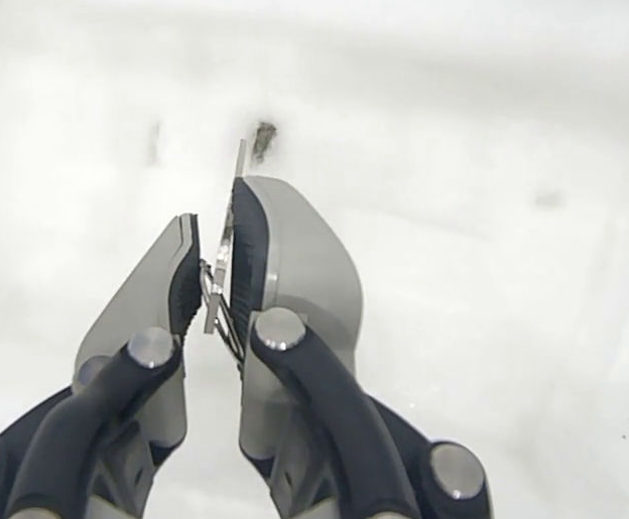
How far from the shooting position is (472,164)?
0.158 m

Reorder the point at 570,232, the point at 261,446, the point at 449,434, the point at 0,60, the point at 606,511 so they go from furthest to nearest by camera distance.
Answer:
the point at 606,511 > the point at 449,434 > the point at 570,232 > the point at 0,60 > the point at 261,446

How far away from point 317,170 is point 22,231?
106mm

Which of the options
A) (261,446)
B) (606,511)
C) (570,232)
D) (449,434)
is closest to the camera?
(261,446)

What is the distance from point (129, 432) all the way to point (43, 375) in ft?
0.458

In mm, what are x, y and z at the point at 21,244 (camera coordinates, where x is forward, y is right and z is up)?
(159, -105, 5)

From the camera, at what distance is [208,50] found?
14.2 cm

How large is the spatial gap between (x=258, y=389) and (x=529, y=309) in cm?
11.8

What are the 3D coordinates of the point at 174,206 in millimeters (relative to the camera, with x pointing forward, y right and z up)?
(159, -48, 18)

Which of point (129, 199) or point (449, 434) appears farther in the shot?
point (449, 434)

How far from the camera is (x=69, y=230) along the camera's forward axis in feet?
0.522

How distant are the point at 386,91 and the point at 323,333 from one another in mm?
86

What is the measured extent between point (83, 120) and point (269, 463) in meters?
0.121

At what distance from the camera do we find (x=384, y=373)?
0.180 m

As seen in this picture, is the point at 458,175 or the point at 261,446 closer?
the point at 261,446

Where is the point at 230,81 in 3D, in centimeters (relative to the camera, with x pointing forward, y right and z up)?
(14.7, -2.7, 5.7)

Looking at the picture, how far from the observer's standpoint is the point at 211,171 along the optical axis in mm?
156

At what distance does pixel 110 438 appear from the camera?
0.073 metres

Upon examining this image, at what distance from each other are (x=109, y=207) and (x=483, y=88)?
12.7 cm

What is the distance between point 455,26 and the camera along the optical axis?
0.132 m

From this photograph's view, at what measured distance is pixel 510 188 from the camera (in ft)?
0.526

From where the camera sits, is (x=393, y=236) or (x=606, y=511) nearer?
(x=393, y=236)

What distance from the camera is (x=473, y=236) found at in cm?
16.5
